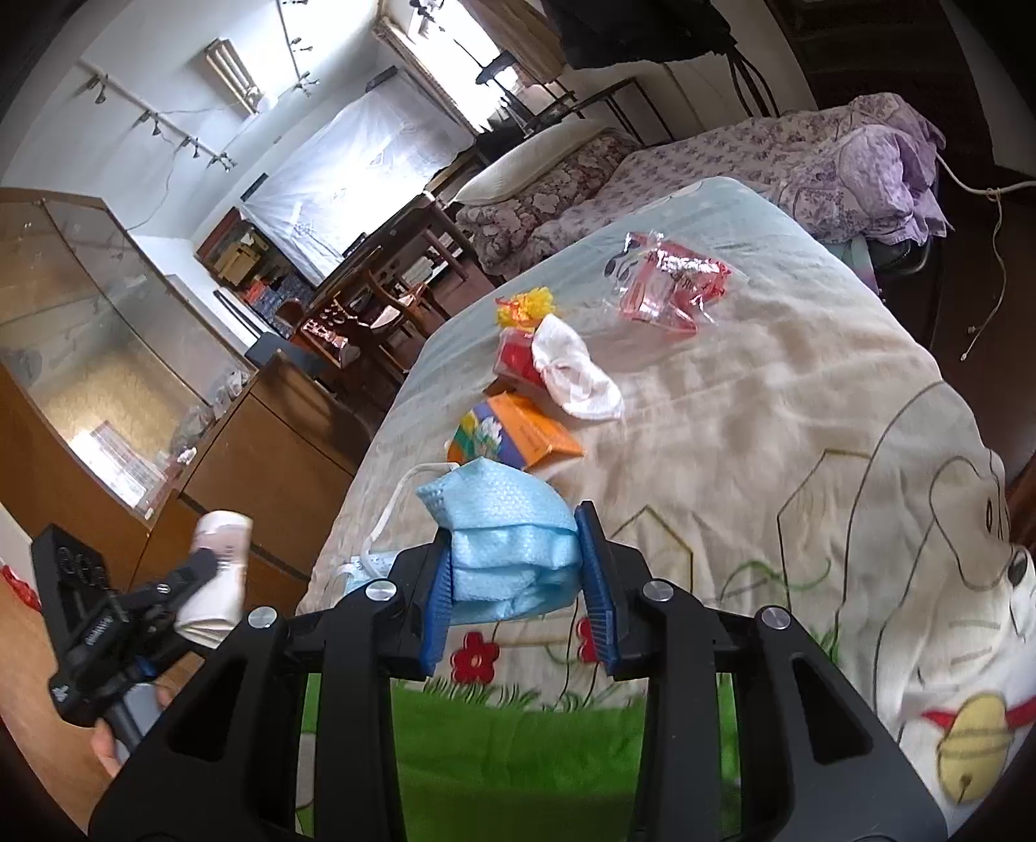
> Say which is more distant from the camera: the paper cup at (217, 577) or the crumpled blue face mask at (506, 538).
That's the paper cup.
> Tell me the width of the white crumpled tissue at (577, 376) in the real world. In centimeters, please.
Somewhere near 3 cm.
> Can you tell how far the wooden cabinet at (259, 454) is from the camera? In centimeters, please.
It's 89 cm away.
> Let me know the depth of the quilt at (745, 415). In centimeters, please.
Its depth is about 16 cm.
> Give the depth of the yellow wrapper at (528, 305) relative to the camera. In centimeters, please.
Looks like 34 cm.
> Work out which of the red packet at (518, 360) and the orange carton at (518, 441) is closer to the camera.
The orange carton, I think.
